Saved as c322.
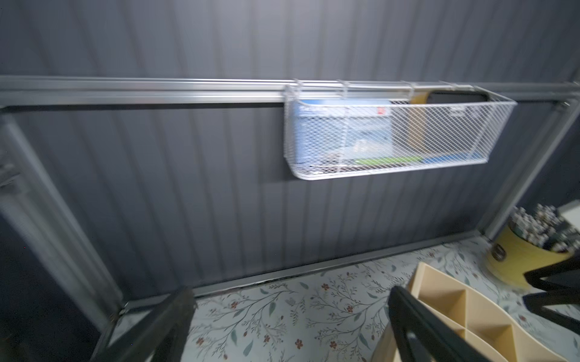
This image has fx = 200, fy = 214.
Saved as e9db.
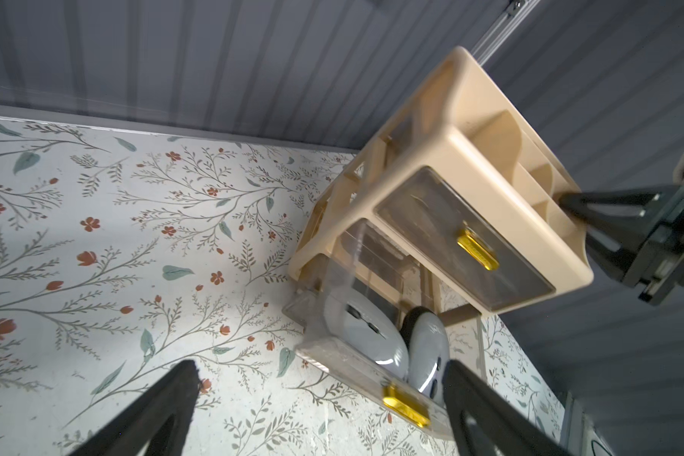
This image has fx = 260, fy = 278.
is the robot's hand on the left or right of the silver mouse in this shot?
left

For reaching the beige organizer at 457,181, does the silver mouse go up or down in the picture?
up

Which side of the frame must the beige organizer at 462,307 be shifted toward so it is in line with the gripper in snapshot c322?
left

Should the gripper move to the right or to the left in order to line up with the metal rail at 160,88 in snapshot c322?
left

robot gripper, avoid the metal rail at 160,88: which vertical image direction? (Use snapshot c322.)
down

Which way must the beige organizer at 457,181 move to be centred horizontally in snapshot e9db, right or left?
left

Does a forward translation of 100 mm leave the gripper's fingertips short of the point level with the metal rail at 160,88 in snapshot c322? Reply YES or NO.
YES

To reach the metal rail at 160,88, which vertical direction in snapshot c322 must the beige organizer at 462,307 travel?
up

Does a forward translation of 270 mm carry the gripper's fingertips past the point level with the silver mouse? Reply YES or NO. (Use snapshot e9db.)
YES

